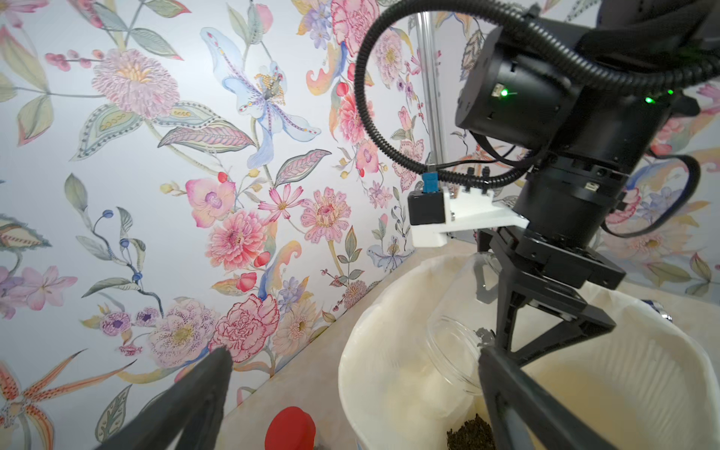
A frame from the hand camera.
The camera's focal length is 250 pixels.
### Give the lateral move that would center the gripper on the lid at pixel <291, 430>.
Options: 0.09 m right | 0.09 m left
0.09 m left

### From the camera, how far is the lid at pixel <291, 430>?
Options: 0.22 m | 0.37 m
0.37 m

### In the wrist image, what vertical offset does the lid at pixel <291, 430> have from the end effector's pointing axis?
Options: 0.33 m up | 0.33 m down
0.33 m down

